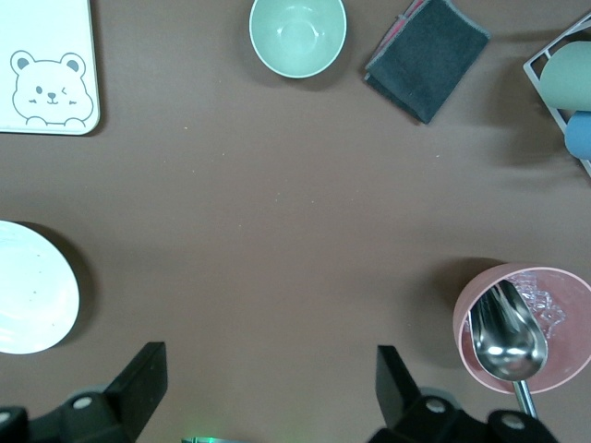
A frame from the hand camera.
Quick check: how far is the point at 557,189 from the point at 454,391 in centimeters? 38.1
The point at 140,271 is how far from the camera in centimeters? 58.0
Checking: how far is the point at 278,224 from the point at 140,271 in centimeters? 23.9
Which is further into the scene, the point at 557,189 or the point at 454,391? point at 454,391
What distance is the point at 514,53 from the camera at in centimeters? 49.7
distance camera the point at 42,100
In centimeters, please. 51.0
